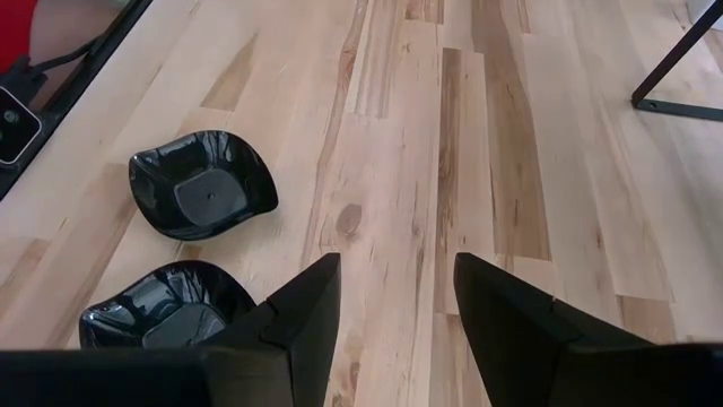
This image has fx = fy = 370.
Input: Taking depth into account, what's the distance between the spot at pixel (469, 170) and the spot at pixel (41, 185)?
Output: roughly 33.1 cm
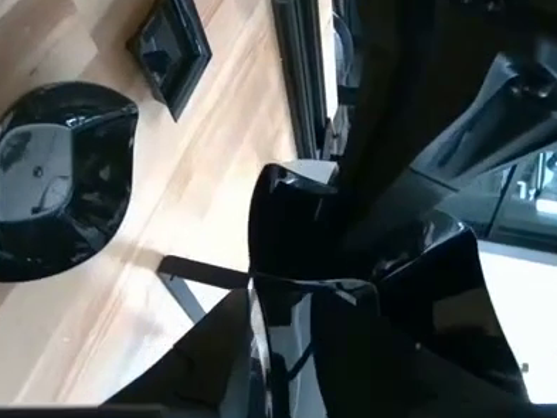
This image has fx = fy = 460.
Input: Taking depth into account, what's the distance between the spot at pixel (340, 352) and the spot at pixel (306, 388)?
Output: roughly 4.6 cm
